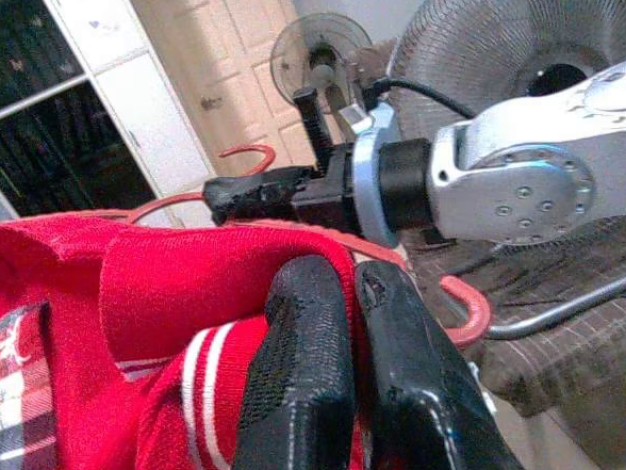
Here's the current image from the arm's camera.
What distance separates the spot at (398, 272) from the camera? Depth: 8.7 centimeters.
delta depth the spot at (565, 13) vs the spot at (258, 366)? Just about 46.8 centimeters.
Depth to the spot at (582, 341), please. Depth: 61.1 centimeters.
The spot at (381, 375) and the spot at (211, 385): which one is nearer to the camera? The spot at (381, 375), I think.
